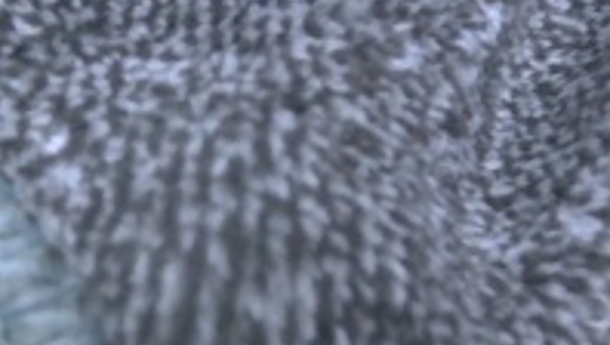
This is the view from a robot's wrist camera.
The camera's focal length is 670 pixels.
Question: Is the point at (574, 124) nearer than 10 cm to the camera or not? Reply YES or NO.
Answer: YES.

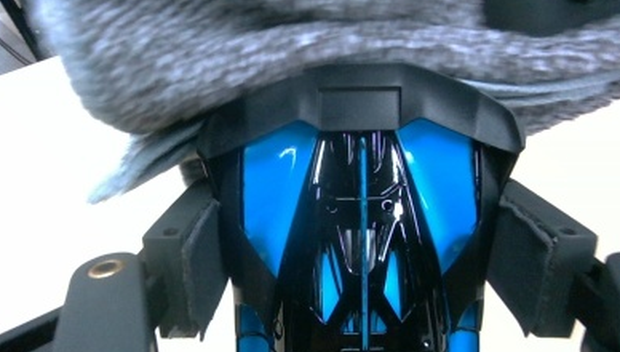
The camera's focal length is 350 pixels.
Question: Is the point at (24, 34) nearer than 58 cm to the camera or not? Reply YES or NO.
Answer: NO.

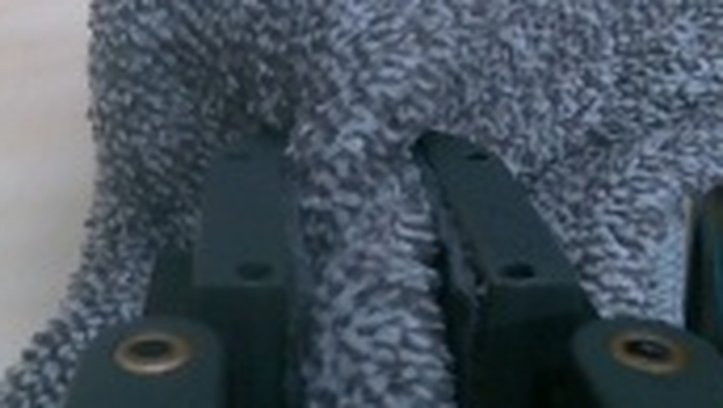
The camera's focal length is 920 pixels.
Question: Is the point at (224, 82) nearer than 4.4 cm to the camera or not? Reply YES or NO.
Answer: NO.

